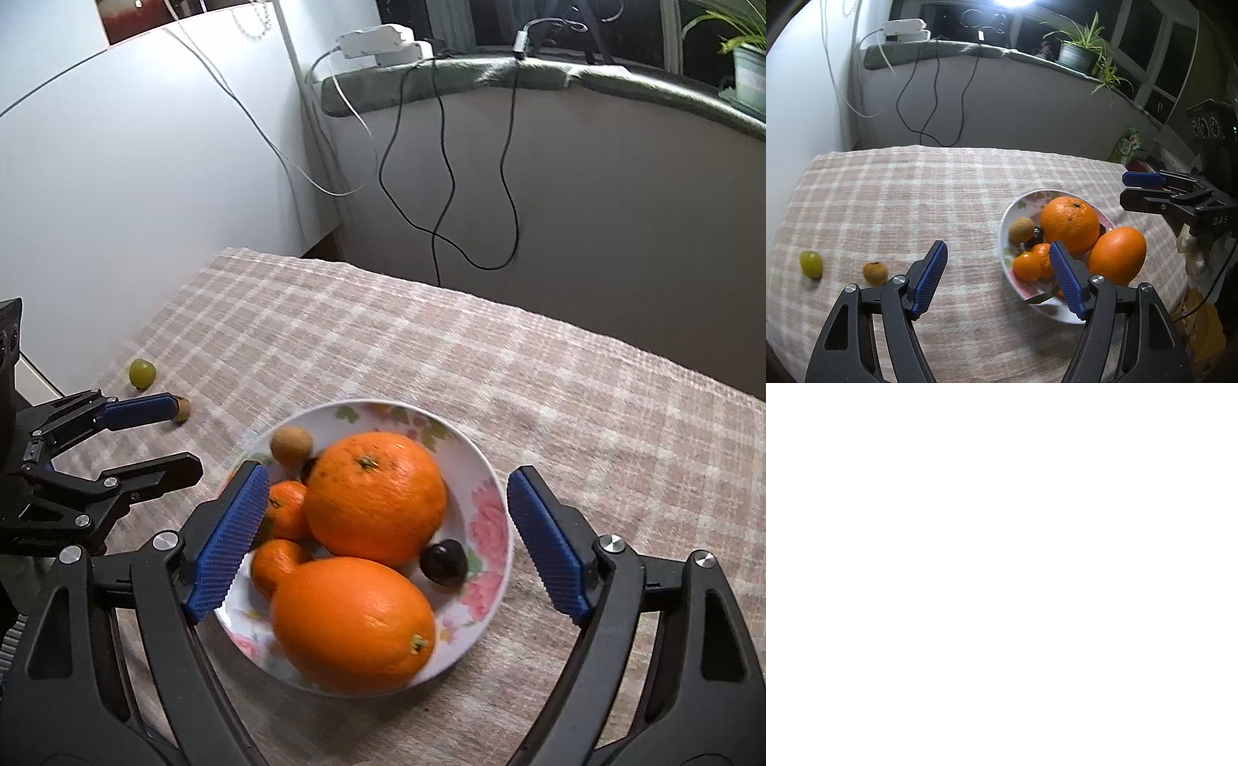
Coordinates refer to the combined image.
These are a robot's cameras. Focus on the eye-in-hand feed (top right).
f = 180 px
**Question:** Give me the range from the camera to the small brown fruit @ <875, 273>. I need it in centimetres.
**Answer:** 13.2cm

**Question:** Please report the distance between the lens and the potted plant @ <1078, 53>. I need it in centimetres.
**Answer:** 47.5cm

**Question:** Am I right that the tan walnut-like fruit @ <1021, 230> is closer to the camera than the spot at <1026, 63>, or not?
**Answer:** yes

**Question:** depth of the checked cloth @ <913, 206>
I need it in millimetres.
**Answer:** 218mm

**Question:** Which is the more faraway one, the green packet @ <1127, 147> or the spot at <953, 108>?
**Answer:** the green packet @ <1127, 147>

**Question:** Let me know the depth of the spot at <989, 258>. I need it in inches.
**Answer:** 7.6in

